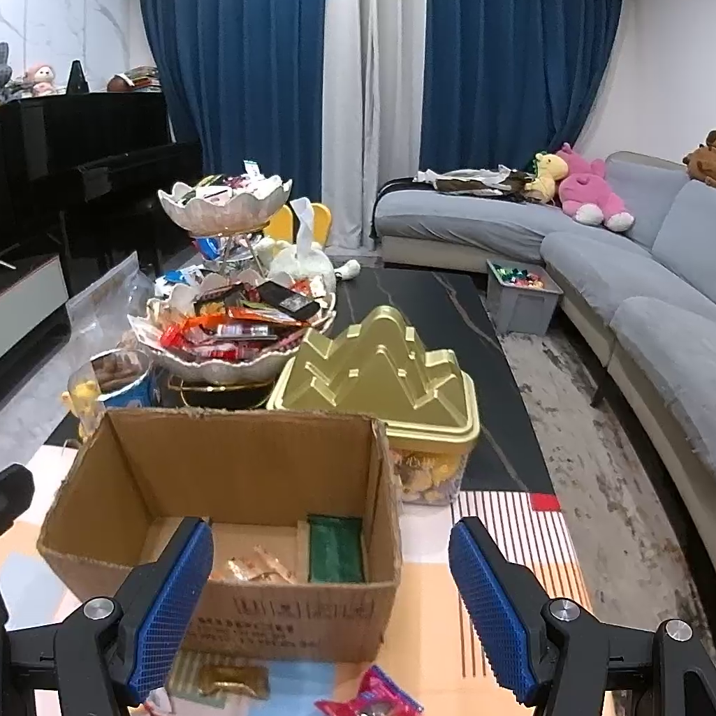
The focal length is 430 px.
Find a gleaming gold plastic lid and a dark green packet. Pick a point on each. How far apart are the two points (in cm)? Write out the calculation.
Gleaming gold plastic lid: at (381, 370), depth ≈ 38.6 cm
Dark green packet: at (334, 537), depth ≈ 38.5 cm
Gap across the image ≈ 15.8 cm
Depth gap = 38.6 - 38.5 = 0.1 cm
Distance = sqrt(gap across the image^2 + depth gap^2) = sqrt(15.8^2 + 0.1^2) = 15.8 cm
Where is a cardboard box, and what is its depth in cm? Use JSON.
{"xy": [253, 474], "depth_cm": 37.0}
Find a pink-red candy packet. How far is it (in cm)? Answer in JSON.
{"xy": [381, 701], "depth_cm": 25.7}
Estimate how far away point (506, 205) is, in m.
1.731
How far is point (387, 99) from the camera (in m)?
2.018
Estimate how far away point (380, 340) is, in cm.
38.7
